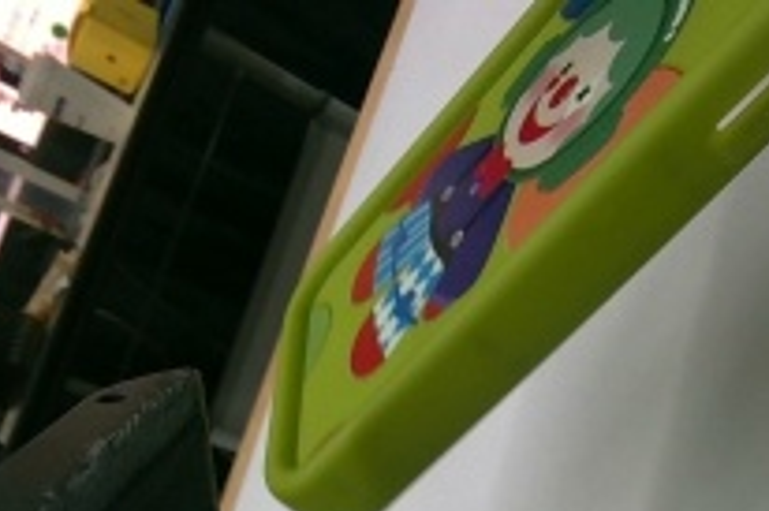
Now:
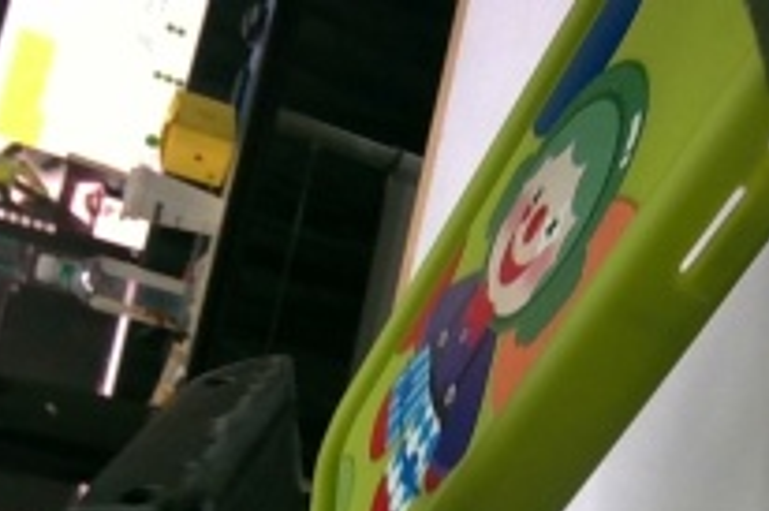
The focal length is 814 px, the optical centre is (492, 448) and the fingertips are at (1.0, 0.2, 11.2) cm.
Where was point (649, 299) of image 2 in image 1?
[684, 152]
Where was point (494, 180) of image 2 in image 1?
[513, 58]
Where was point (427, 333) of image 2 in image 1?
[427, 191]
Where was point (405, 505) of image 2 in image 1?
[398, 334]
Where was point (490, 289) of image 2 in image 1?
[508, 148]
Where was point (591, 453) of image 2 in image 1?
[611, 280]
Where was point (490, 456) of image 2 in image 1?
[506, 283]
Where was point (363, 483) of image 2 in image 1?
[344, 323]
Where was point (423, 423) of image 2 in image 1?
[422, 265]
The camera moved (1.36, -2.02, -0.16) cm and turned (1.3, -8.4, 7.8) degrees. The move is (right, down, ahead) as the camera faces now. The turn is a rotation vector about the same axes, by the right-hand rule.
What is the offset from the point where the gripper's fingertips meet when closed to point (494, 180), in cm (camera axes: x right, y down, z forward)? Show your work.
Match in image 1: (513, 58)
Lens distortion: small
Without the rotation = (513, 58) rotated by (-1.3, 8.4, -7.8) degrees = (580, 69)
Shift in y = 69 − 180 = -111 px
Pixels from centre = 69 − 448 = -379 px
Depth = (focal length × move down − pixels from centre × move ahead) / shift = (814 × (-2.02) − (-379) × (-0.16)) / (-111) = (-1644.28 − 60.64) / (-111) = -1704.92 / (-111) = 15.4 cm
Right of the camera = (x − centre x) × depth / focal length = (494 − 492) × 15.4 / 814 = 0.0 cm
Down from the camera = (y − centre y) × depth / focal length = (180 − 448) × 15.4 / 814 = -5.1 cm
Offset = (right, down, depth) − fingertips = (0.0, -5.1, 15.4) − (1.0, 0.2, 11.2) = (-1.0, -5.3, 4.2) cm
Between the fingers? no
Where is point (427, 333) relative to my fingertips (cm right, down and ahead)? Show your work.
Match in image 1: (427, 191)
Lens distortion: small
Without the rotation = (427, 191) rotated by (-1.3, 8.4, -7.8) degrees = (514, 215)
Shift in y = 215 − 333 = -118 px
Pixels from centre = 215 − 448 = -233 px
Depth = (focal length × move down − pixels from centre × move ahead) / shift = (814 × (-2.02) − (-233) × (-0.16)) / (-118) = (-1644.28 − 37.28) / (-118) = -1681.56 / (-118) = 14.3 cm
Right of the camera = (x − centre x) × depth / focal length = (427 − 492) × 14.3 / 814 = -1.1 cm
Down from the camera = (y − centre y) × depth / focal length = (333 − 448) × 14.3 / 814 = -2.0 cm
Offset = (right, down, depth) − fingertips = (-1.1, -2.0, 14.3) − (1.0, 0.2, 11.2) = (-2.1, -2.2, 3.1) cm
Between the fingers? no
